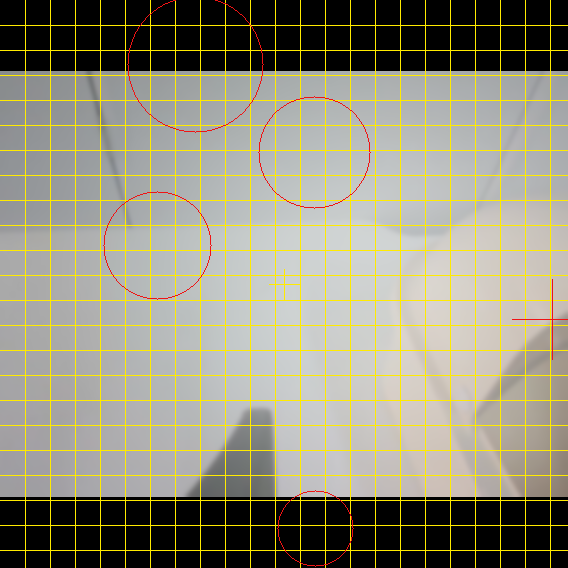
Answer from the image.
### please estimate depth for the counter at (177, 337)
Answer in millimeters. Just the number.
517

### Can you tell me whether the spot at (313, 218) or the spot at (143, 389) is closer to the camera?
spot at (143, 389)

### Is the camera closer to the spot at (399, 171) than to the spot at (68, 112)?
Nope.

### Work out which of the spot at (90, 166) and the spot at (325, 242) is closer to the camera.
spot at (90, 166)

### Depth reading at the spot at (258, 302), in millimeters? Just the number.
550

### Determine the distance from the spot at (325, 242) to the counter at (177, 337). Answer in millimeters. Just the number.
199

